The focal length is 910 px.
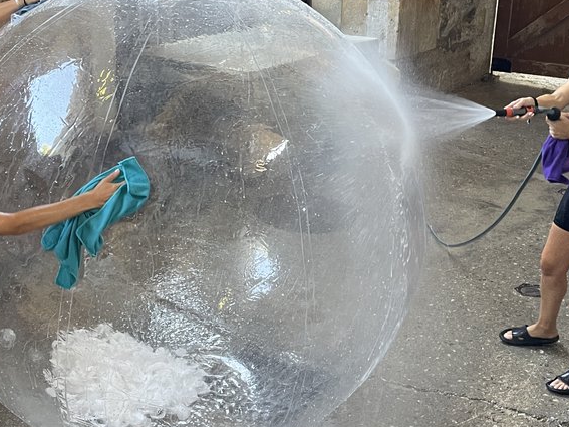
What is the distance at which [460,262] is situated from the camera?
4.63m

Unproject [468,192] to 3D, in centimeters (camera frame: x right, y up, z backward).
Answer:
(111, 13, -563)

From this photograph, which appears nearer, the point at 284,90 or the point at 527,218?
the point at 284,90

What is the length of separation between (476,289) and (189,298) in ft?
8.19

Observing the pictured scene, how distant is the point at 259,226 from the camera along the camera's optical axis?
2.13 metres

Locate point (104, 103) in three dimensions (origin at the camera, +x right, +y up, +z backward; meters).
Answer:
(-0.42, 0.26, -2.13)

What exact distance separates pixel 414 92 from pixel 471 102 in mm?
689

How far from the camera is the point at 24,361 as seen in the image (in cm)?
222

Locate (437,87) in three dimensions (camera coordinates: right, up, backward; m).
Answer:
(1.30, 1.07, -7.89)

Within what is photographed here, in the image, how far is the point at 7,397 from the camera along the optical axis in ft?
7.73

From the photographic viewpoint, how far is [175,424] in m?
2.24

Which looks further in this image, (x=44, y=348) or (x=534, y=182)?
(x=534, y=182)

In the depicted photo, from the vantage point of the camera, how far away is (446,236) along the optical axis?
495 centimetres

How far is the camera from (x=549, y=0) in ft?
27.5

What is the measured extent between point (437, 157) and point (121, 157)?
4.45 metres

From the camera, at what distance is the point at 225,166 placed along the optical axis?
2109 millimetres

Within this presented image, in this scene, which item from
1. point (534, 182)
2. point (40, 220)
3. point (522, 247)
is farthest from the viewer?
point (534, 182)

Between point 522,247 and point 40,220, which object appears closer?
point 40,220

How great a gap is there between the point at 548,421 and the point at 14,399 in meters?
1.94

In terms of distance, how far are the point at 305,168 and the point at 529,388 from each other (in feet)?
5.97

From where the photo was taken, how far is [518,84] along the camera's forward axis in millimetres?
8551

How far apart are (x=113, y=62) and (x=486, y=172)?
4219 mm

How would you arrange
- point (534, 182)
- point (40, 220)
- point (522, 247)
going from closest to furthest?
point (40, 220), point (522, 247), point (534, 182)
